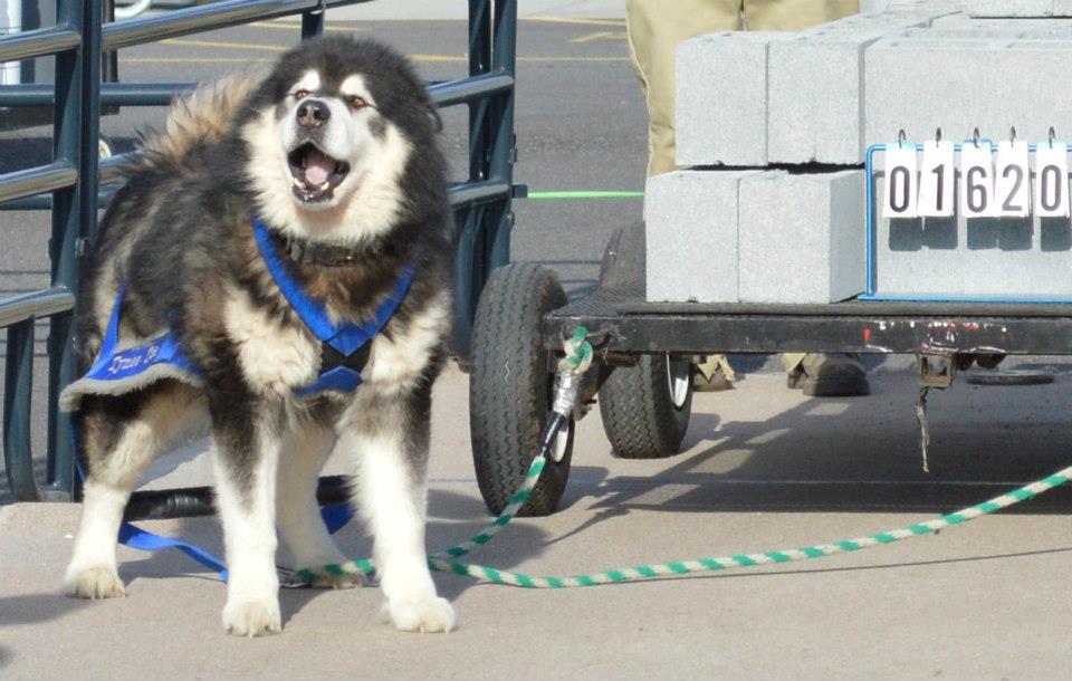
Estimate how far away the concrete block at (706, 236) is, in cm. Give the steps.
Edges: (700, 170), (700, 302)
Physical span ≈ 33.9 cm
Span in the image = 302 − 170 = 132 px
Focal length ≈ 4050 px
Distance from the camera = focal length × physical span ÷ span in the image = 4050 × 33.9 ÷ 132 = 1040.1 cm
